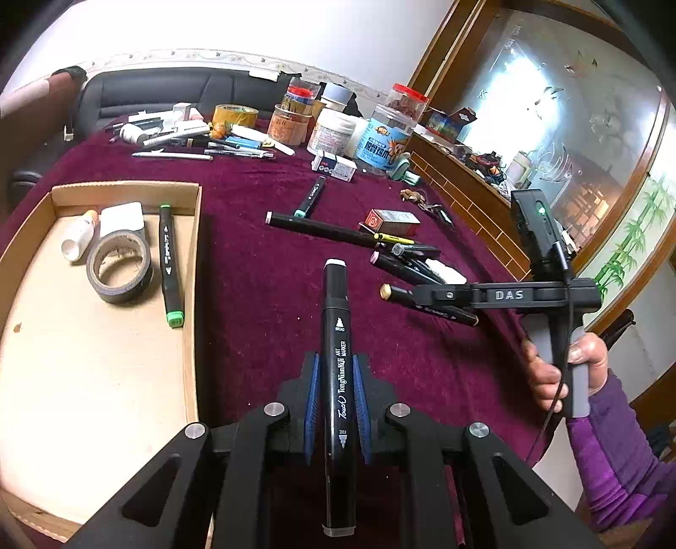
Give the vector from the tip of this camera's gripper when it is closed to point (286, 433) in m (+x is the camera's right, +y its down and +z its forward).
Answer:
(-0.015, 0.010, -0.059)

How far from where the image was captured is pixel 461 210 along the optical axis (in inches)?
42.87

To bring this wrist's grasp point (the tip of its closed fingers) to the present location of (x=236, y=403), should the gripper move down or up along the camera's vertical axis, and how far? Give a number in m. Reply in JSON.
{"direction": "down", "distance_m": 0.038}

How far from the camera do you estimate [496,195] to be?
0.913m

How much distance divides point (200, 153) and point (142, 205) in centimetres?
19.7

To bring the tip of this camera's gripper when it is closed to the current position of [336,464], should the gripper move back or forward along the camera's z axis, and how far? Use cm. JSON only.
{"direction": "back", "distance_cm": 4.3}

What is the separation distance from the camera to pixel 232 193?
308mm

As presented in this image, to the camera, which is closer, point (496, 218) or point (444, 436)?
point (444, 436)

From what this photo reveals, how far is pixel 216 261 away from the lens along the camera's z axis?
0.224m

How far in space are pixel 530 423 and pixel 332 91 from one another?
761 millimetres

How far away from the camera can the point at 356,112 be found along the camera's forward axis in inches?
57.15

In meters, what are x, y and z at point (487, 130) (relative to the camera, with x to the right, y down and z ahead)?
(0.912, -0.953, 1.117)

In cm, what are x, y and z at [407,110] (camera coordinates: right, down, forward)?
(16.1, -39.3, 44.6)

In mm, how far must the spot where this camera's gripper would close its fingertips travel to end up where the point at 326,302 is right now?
31

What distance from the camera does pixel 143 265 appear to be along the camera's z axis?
15.9cm

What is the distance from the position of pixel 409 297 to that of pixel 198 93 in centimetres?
151.7

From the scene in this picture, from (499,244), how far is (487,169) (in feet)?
1.252

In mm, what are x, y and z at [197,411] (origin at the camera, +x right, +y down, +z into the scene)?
(-67, 59, 105)

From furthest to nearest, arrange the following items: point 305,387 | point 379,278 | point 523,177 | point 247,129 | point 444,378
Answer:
point 523,177, point 247,129, point 379,278, point 444,378, point 305,387

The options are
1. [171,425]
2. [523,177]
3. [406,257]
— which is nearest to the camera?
[171,425]

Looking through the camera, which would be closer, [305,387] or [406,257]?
[305,387]

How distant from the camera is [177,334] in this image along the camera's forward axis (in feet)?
0.527

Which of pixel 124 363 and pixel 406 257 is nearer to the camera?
pixel 124 363

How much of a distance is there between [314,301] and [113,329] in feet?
0.575

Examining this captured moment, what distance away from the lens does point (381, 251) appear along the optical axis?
0.333m

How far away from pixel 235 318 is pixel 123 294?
93 mm

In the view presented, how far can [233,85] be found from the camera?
1016mm
